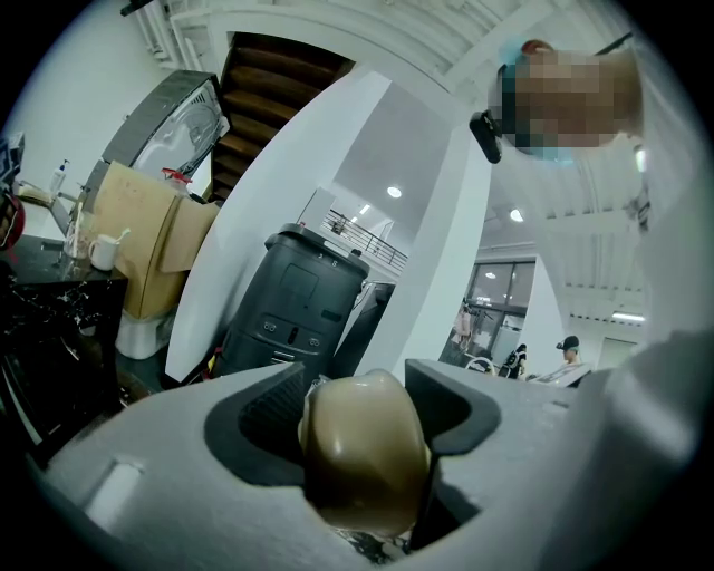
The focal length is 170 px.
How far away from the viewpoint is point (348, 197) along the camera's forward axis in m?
5.219

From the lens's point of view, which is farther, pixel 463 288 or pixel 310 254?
pixel 310 254

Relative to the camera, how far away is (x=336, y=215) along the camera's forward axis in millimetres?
5245

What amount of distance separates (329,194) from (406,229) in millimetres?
4078

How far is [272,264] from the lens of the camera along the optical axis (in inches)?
28.74

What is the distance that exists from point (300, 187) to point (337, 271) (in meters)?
0.879

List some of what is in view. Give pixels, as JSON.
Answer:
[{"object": "bowl", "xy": [364, 451]}]

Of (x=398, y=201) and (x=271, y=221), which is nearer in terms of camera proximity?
(x=271, y=221)

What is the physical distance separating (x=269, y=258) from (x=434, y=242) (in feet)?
2.500

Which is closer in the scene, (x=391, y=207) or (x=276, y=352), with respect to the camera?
(x=276, y=352)

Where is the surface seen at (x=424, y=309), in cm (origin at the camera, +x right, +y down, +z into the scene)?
(25.1, 9.7, 59.7)

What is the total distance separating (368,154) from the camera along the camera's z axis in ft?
13.051

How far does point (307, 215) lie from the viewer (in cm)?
185.4

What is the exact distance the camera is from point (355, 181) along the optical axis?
500.6 cm

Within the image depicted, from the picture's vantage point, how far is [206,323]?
2.182ft

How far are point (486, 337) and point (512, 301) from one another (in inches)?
55.13

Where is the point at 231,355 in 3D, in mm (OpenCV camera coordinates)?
(-610, 349, 671)

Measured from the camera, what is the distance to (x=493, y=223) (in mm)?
4495
